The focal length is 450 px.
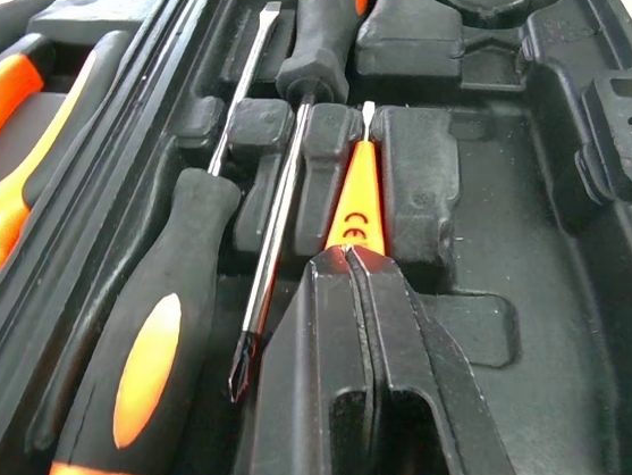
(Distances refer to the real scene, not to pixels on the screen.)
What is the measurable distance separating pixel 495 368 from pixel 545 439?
0.018 metres

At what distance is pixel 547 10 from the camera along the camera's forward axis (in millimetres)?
154

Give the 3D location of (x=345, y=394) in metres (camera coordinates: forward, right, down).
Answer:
(0.062, 0.004, 0.022)

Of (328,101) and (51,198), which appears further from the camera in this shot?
(328,101)

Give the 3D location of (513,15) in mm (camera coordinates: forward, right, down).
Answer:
(161, 71, -80)

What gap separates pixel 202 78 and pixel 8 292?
0.287ft

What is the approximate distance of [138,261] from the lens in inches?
4.39

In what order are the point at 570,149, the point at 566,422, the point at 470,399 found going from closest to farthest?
the point at 470,399 → the point at 566,422 → the point at 570,149

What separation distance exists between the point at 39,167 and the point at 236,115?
0.057m

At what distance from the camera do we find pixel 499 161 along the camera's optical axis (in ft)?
0.461

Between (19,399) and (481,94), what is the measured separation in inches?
6.04

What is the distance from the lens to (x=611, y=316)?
0.353 ft

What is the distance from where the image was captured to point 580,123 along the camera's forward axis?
12.5 centimetres

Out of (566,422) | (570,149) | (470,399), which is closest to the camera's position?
(470,399)

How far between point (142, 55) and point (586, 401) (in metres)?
0.159

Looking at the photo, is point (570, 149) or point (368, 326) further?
point (570, 149)

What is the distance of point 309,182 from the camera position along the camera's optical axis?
0.400 ft

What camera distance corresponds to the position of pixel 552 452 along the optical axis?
0.318ft

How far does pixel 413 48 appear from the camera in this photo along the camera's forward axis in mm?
147

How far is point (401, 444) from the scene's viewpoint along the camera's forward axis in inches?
2.65

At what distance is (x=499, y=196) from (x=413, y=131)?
0.034 metres

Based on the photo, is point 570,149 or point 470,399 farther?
point 570,149

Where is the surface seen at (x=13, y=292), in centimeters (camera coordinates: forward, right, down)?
(9.6, -6.7, 1.2)
